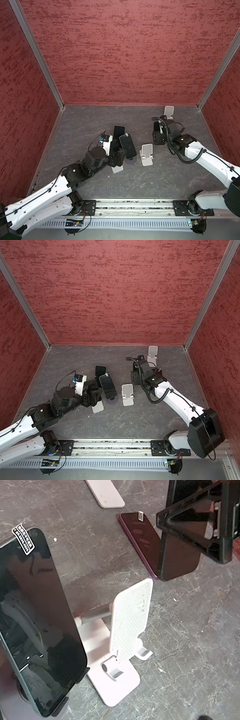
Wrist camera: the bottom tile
**Of the purple phone at (138, 534) and the round purple stand at (24, 715), which is a longer way from the camera?**
the purple phone

**Of the black phone at (181, 554) and the spot at (33, 565), which is a longer way from the camera?**
the black phone at (181, 554)

**Of the spot at (47, 624) and the empty white phone stand at (121, 640), which is a longer way from the camera?**
the empty white phone stand at (121, 640)

**Of the spot at (81, 491) and the spot at (59, 600), which is a longer way from the camera?**
the spot at (81, 491)

**Of the spot at (58, 545) and the spot at (45, 618), which is a longer way from the camera?**
the spot at (58, 545)

